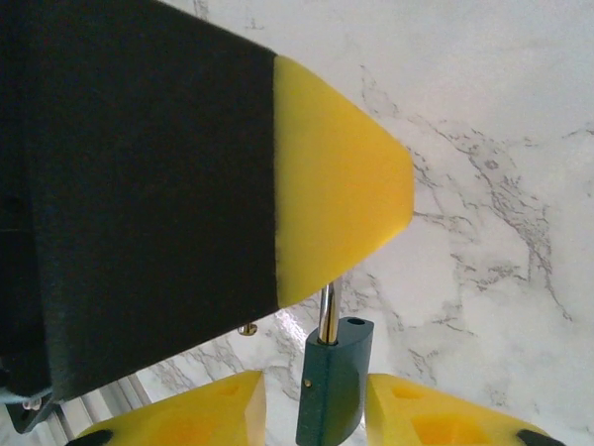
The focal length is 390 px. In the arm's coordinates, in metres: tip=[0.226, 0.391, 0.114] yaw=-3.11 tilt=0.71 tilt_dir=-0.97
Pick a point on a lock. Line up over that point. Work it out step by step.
Lock: pixel (333, 388)
Spot straight below the gripper: (315, 391)
Gap right in the picture ≈ 0.006 m
Gap up in the picture ≈ 0.002 m
Picture right, in the arm's axes = (cos(yaw), sin(yaw)) = (cos(-3.11), sin(-3.11)) = (-1.000, -0.032)
Picture up, in the arm's axes = (-sin(yaw), cos(yaw)) = (0.032, -1.000)
Move = gap right × picture right + gap up × picture up = 0.006 × (-1.000, -0.032) + 0.002 × (0.032, -1.000) = (-0.006, -0.002) m
Goal = tip + move = (0.226, 0.391) + (-0.006, -0.002) = (0.220, 0.389) m
Distance to move = √((-0.006)² + (-0.002)²) = 0.006 m
Lined up to begin with (within 0.02 m)? 0.006 < 0.02, so yes
